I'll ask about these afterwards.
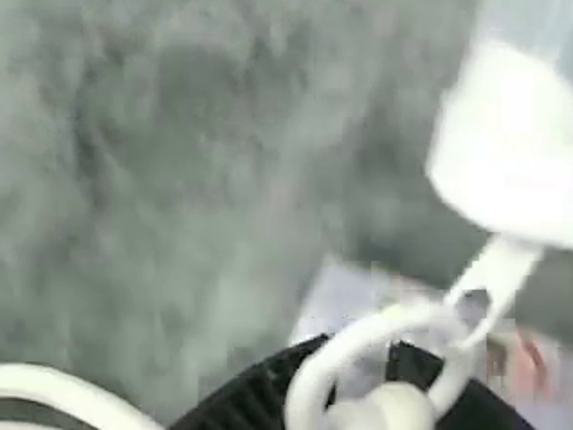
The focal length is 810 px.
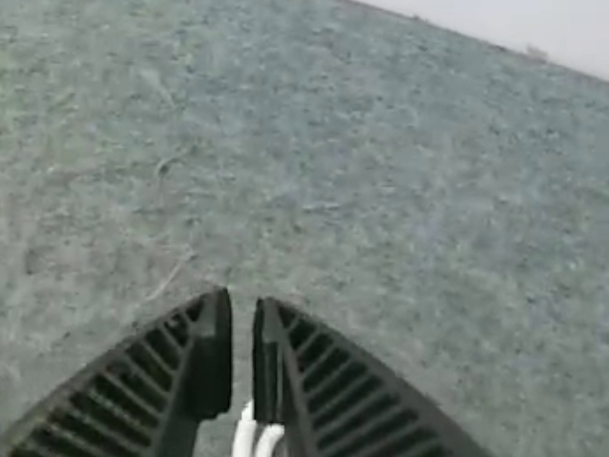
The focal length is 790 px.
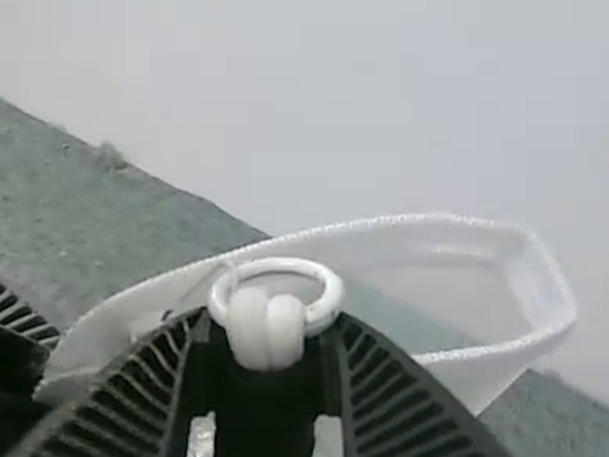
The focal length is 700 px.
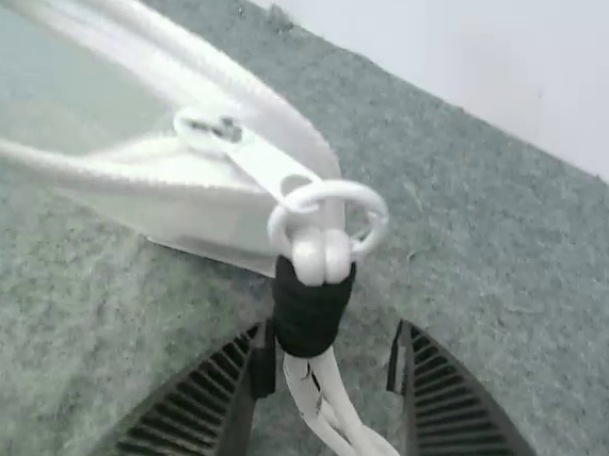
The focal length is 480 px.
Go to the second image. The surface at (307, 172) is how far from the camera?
13.9 inches
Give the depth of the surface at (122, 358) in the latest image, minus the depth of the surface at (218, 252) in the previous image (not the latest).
-11.1 inches
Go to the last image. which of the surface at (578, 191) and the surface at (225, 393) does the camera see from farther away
the surface at (578, 191)
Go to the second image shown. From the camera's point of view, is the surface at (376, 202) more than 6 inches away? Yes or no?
yes
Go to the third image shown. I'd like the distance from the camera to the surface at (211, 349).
4.9 inches
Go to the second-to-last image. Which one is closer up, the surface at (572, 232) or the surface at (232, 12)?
the surface at (572, 232)
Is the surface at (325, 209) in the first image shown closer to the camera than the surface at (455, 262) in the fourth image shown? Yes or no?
yes
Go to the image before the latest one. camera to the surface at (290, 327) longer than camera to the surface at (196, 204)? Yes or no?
no
